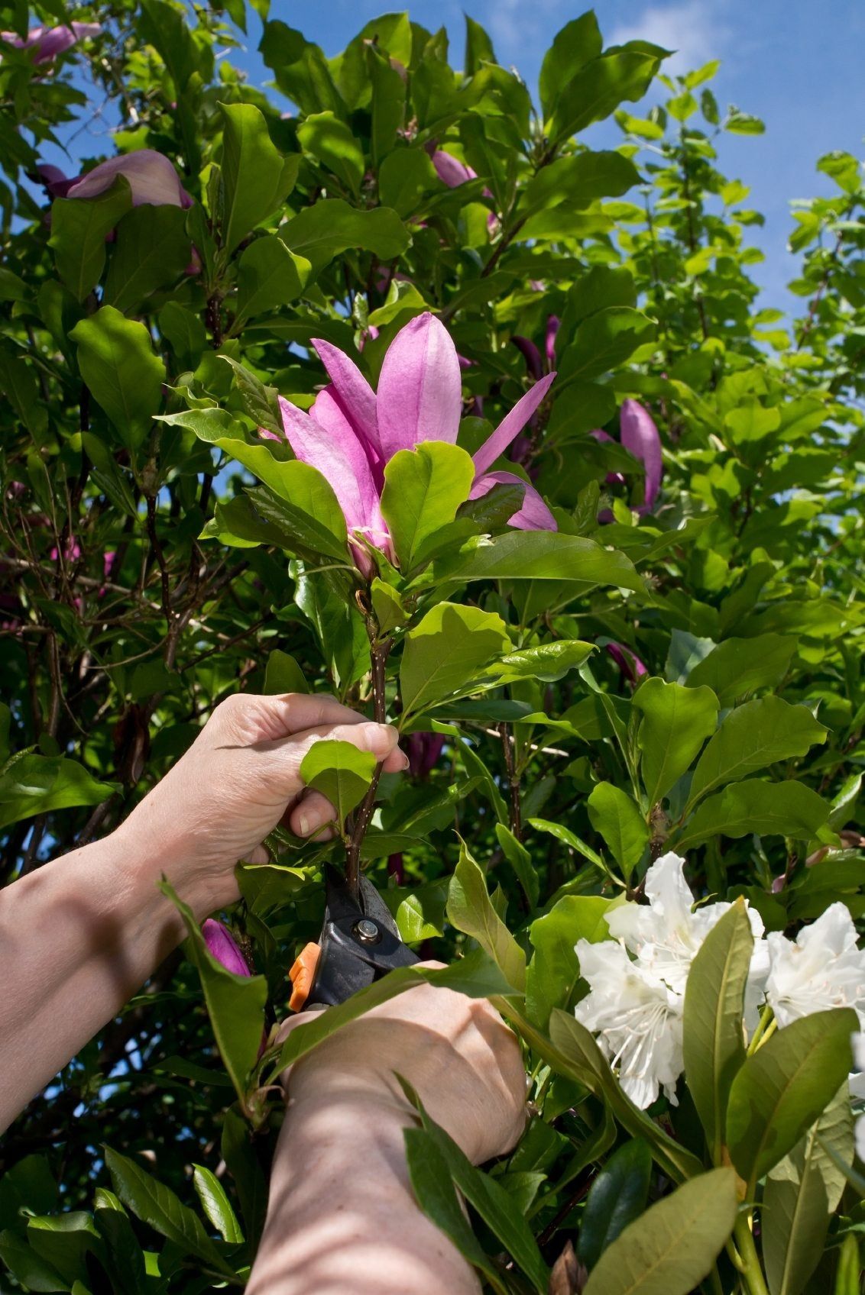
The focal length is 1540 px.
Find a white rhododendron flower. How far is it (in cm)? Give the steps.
Location: (655, 980)
Edge pixels: (624, 1089), (684, 861)
Span in the image = sqrt((684 - 624)**2 + (1089 - 861)**2) = 236 px
True span ~ 10.6 cm
Distance = focal length * true span / span in the image = 1540 * 10.6 / 236 = 69.2 cm
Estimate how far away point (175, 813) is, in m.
0.810
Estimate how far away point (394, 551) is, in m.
0.761
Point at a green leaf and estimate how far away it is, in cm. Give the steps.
Location: (716, 1018)
Edge pixels: (714, 1158), (740, 899)
Span in the image = sqrt((740 - 714)**2 + (1158 - 899)**2) = 260 px
True span ~ 11.0 cm
Distance = focal length * true span / span in the image = 1540 * 11.0 / 260 = 65.2 cm
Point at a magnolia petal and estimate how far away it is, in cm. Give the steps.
Location: (419, 387)
Edge pixels: (410, 448), (429, 314)
Span in the image = sqrt((429 - 410)**2 + (448 - 314)**2) = 135 px
True span ~ 6.8 cm
Distance = focal length * true span / span in the image = 1540 * 6.8 / 135 = 77.6 cm
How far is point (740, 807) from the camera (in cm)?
89.2
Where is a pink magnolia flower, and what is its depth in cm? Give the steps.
Location: (397, 426)
Edge pixels: (260, 429), (513, 437)
Span in the image = sqrt((513 - 260)**2 + (437 - 429)**2) = 253 px
True span ~ 12.8 cm
Distance = focal length * true span / span in the image = 1540 * 12.8 / 253 = 77.9 cm
